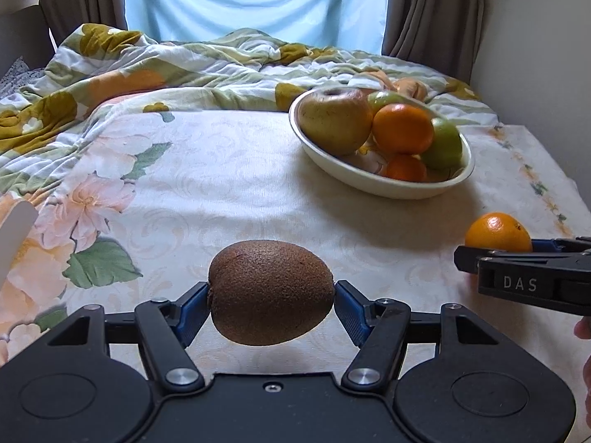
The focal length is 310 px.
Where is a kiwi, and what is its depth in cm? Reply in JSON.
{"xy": [272, 291], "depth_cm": 11.7}
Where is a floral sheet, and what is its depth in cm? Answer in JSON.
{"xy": [143, 168], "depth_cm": 28.0}
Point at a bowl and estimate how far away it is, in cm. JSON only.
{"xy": [377, 185], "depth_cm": 22.9}
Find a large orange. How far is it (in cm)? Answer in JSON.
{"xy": [402, 129], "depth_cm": 23.4}
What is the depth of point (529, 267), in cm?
11.7
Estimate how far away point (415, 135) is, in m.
0.233
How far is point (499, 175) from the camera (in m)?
0.295
